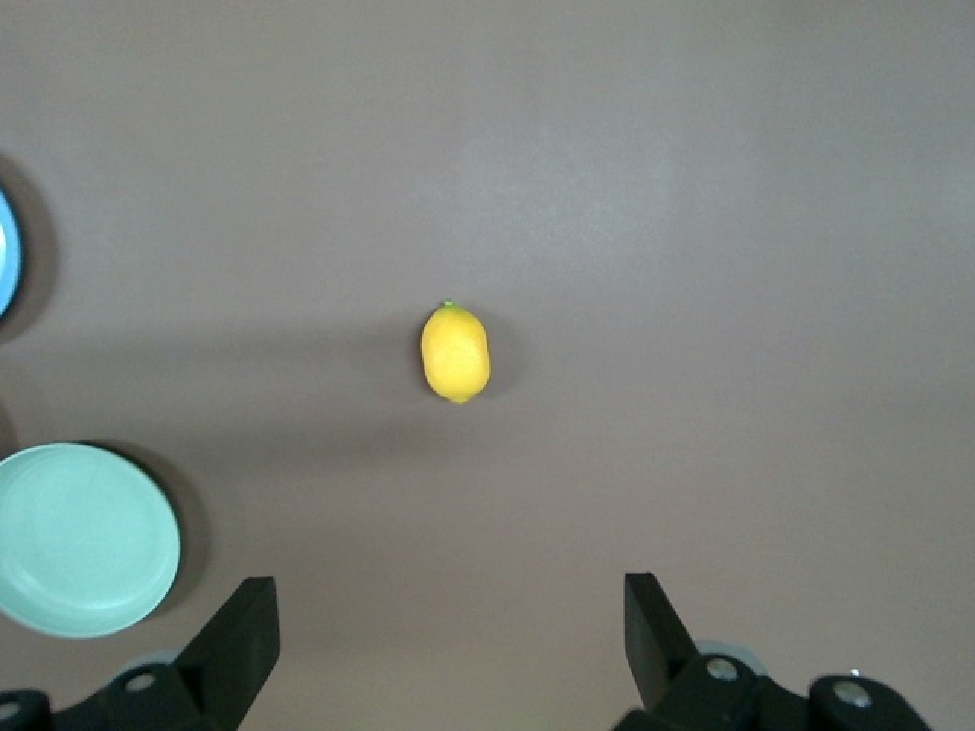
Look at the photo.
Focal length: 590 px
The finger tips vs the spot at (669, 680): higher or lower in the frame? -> higher
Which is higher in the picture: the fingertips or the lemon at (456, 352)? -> the lemon at (456, 352)
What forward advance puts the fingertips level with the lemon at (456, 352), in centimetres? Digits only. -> 35.3
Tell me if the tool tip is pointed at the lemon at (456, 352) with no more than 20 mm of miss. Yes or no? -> no
